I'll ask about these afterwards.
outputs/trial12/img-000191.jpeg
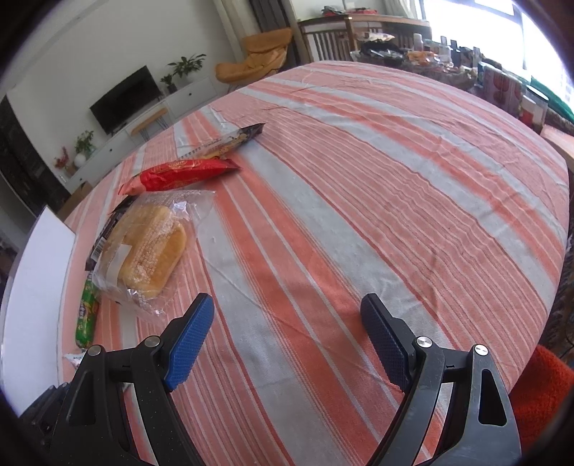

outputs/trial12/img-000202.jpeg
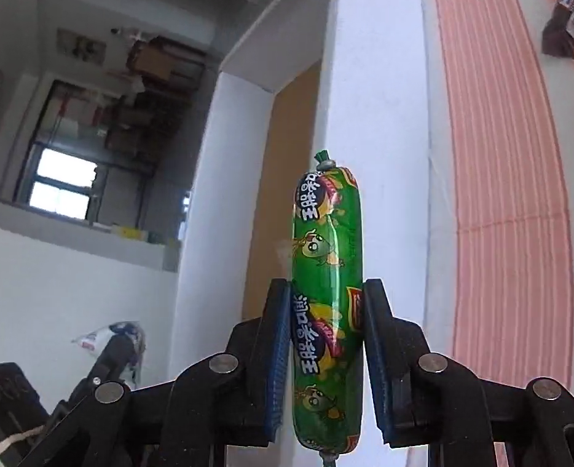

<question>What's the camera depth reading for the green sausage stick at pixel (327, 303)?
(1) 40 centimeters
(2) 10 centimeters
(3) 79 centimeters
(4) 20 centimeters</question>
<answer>2</answer>
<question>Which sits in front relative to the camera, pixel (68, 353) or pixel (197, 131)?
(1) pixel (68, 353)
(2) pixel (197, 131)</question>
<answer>1</answer>
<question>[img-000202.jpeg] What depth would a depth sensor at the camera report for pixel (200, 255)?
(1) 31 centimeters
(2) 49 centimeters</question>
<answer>2</answer>
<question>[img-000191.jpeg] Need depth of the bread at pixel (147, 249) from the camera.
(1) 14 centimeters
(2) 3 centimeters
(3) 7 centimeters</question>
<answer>1</answer>
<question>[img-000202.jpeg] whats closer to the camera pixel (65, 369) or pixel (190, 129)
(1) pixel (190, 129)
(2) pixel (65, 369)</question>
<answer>2</answer>
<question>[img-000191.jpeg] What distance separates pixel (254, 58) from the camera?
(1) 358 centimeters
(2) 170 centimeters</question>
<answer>2</answer>
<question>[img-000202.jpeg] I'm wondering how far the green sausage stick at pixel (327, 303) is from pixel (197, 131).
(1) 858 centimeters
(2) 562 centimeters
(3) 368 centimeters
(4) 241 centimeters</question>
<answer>3</answer>
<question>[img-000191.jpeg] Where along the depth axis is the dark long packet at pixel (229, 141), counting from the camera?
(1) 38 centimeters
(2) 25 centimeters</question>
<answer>2</answer>
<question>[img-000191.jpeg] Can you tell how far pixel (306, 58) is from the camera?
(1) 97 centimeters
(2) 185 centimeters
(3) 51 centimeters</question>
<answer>2</answer>
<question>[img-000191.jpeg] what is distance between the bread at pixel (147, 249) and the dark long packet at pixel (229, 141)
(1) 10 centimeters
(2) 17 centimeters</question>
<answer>2</answer>
